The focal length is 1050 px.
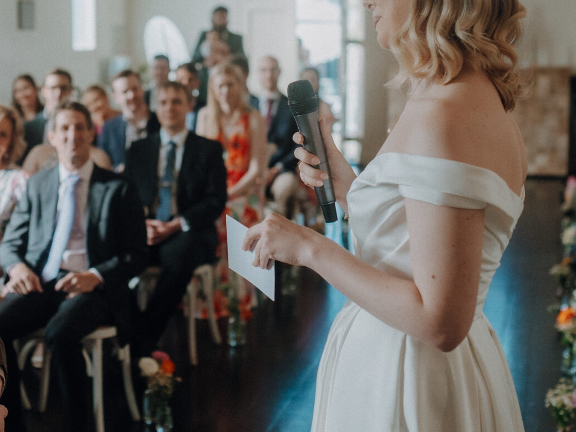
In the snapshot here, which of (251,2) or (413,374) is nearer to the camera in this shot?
(413,374)

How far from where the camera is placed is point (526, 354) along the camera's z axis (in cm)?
551

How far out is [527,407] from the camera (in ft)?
15.5

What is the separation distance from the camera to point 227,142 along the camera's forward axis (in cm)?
603

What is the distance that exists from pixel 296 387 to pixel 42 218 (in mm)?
1443

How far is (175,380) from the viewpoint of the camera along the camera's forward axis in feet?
15.1

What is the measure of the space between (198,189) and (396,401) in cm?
366

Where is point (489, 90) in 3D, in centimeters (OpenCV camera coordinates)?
(30, -19, 160)

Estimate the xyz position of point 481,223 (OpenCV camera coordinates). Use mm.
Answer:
(272, 9, 1542)

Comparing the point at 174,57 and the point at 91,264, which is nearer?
the point at 91,264

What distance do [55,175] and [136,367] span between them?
40.3 inches

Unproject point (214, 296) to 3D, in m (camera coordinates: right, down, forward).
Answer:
(-0.40, 0.44, 5.73)

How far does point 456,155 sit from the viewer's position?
1.53m

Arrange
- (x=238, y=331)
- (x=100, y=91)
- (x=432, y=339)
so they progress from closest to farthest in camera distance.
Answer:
(x=432, y=339) → (x=238, y=331) → (x=100, y=91)

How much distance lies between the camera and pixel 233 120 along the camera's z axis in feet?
20.0

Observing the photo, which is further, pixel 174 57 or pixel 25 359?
pixel 174 57

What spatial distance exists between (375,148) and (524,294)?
6.46m

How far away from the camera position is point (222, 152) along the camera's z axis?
210 inches

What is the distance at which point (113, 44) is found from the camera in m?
13.1

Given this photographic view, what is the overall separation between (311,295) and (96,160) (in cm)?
172

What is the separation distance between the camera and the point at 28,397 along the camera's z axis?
4.71 meters

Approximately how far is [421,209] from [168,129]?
391cm

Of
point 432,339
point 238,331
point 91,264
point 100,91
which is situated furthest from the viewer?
point 100,91
